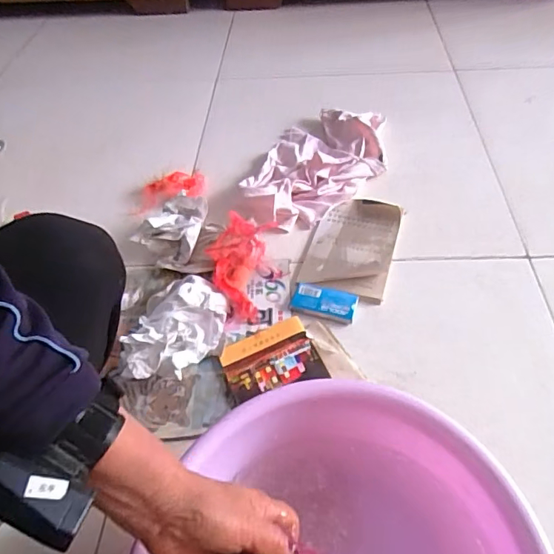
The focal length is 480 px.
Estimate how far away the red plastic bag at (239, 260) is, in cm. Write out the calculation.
Edges: (243, 217), (233, 317)
Actual size ≈ 16.1 cm
Size in pixels = √((243 − 233)² + (317 − 217)²) = 100 px
Depth = focal length × actual size ÷ size in pixels = 480 × 16.1 ÷ 100 = 77.3 cm
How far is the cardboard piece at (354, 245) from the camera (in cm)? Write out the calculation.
Edges: (385, 202), (360, 299)
Actual size ≈ 16.9 cm
Size in pixels = √((385 − 360)² + (299 − 202)²) = 100 px
Depth = focal length × actual size ÷ size in pixels = 480 × 16.9 ÷ 100 = 81.1 cm
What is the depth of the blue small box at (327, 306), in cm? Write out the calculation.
Edges: (291, 293), (355, 310)
Actual size ≈ 10.1 cm
Size in pixels = √((355 − 291)² + (310 − 293)²) = 66 px
Depth = focal length × actual size ÷ size in pixels = 480 × 10.1 ÷ 66 = 73.5 cm
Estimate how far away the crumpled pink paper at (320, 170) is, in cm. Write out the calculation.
Edges: (248, 216), (382, 117)
Actual size ≈ 32.6 cm
Size in pixels = √((382 − 248)² + (216 − 117)²) = 167 px
Depth = focal length × actual size ÷ size in pixels = 480 × 32.6 ÷ 167 = 93.7 cm
